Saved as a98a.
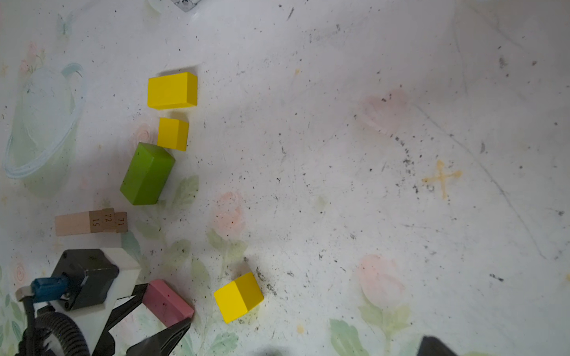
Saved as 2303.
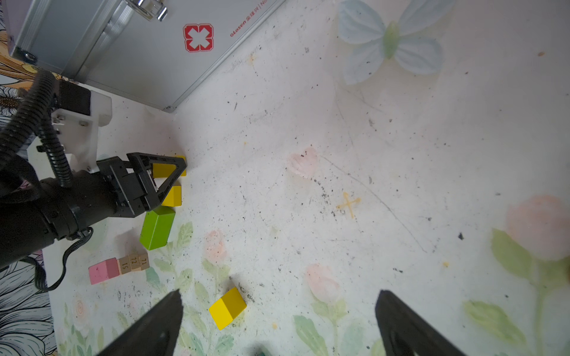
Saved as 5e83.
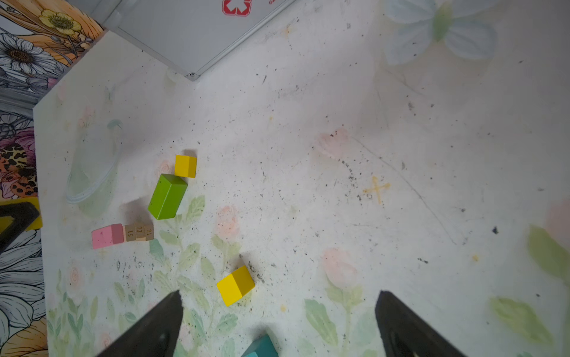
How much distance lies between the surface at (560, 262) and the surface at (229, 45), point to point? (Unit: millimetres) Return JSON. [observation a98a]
{"estimate_mm": 320}
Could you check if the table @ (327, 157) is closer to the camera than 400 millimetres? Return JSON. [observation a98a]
{"estimate": true}
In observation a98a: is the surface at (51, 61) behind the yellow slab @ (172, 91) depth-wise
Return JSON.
{"estimate": true}
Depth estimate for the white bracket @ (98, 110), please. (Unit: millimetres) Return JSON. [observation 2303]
{"estimate_mm": 228}
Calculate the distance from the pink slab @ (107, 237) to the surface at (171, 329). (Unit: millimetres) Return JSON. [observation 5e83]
{"estimate_mm": 317}
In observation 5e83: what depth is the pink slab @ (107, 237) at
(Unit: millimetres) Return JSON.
{"estimate_mm": 308}
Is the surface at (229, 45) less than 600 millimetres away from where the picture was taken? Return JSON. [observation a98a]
{"estimate": true}
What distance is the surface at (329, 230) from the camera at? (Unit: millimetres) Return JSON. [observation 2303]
{"estimate_mm": 222}
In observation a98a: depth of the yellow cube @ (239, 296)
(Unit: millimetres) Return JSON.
{"estimate_mm": 233}
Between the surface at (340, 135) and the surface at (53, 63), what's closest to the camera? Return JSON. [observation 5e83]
{"estimate": "surface at (340, 135)"}
